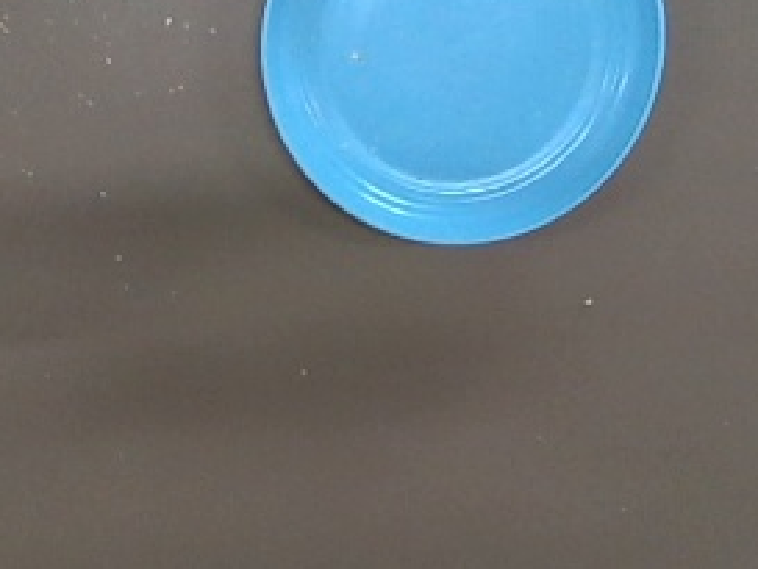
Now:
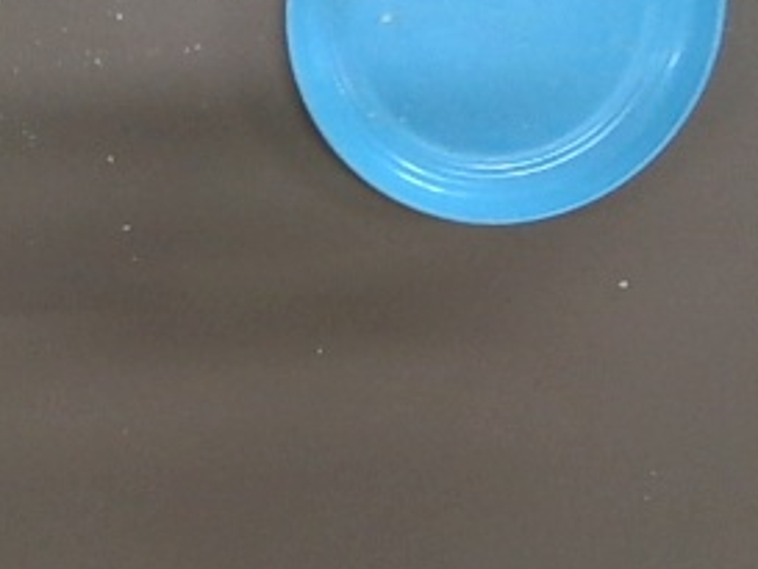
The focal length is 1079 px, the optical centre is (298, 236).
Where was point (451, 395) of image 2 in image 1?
[430, 413]
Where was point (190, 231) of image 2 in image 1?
[178, 260]
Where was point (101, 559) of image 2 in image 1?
out of view
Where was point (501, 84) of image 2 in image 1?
[463, 115]
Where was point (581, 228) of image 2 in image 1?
[546, 249]
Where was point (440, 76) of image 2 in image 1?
[406, 108]
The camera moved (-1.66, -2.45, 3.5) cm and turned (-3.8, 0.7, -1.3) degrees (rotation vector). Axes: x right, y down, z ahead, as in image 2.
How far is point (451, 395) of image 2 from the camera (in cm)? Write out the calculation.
In image 1: (430, 413)
Lens distortion: small
Without the rotation = (430, 413) rotated by (3.8, -0.7, 1.3) degrees = (412, 343)
Shift in y = 343 - 395 = -52 px
Pixels from centre = 343 - 236 = 107 px
Depth = (focal length * move down - pixels from centre * move ahead) / shift = (1079 * (-2.45) - 107 * 3.5) / (-52) = (-2643.55 - 374.5) / (-52) = -3018.05 / (-52) = 58.0 cm
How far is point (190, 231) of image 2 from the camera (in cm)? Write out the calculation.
In image 1: (178, 260)
Lens distortion: small
Without the rotation = (178, 260) rotated by (3.8, -0.7, 1.3) degrees = (165, 186)
Shift in y = 186 - 231 = -45 px
Pixels from centre = 186 - 236 = -50 px
Depth = (focal length * move down - pixels from centre * move ahead) / shift = (1079 * (-2.45) - (-50) * 3.5) / (-45) = (-2643.55 - (-175)) / (-45) = -2468.55 / (-45) = 54.9 cm
